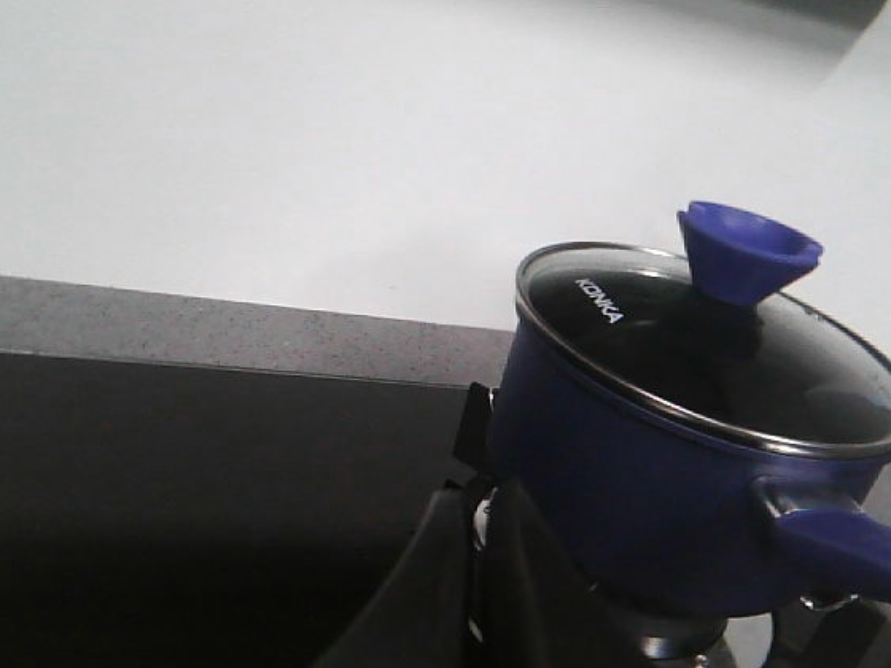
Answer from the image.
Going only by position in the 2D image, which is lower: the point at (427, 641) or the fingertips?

the point at (427, 641)

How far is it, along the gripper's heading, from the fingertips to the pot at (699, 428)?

roughly 0.132 m

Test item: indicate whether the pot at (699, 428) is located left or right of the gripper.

right

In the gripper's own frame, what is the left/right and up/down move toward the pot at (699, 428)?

right: 0.073 m, down: 0.051 m

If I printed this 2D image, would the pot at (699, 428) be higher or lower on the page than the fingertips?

higher

